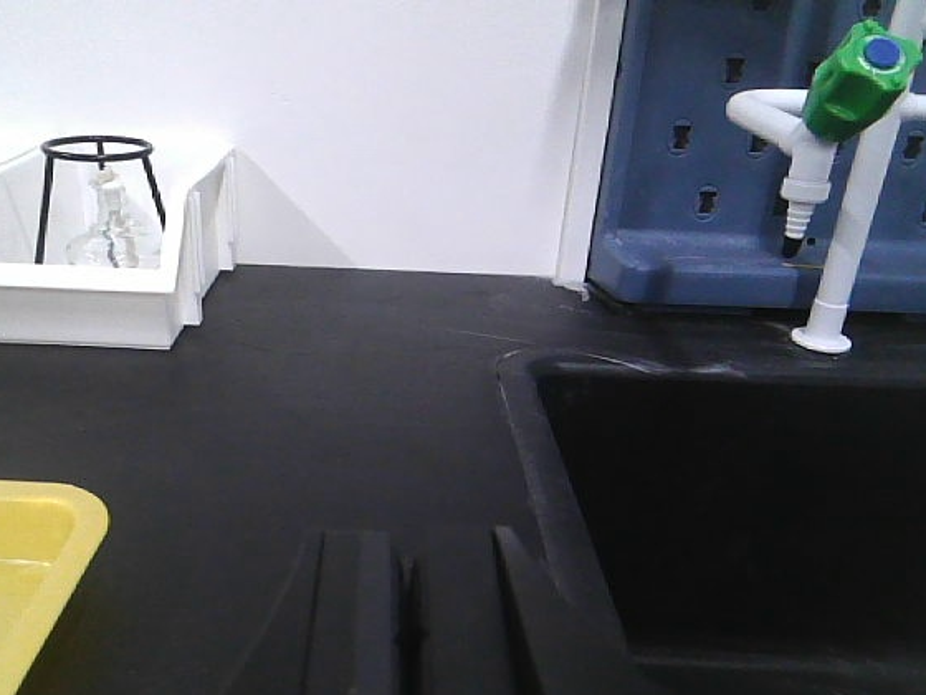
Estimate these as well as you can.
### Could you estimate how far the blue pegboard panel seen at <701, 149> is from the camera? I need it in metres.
About 0.731 metres.

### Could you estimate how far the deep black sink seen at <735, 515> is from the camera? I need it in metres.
About 0.656 metres.

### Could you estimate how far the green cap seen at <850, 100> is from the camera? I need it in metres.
About 0.410 metres.

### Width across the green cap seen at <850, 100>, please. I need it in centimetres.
Somewhere near 3.9 centimetres.

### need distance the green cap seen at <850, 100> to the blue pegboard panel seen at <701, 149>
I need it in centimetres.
Roughly 33.0 centimetres in a straight line.

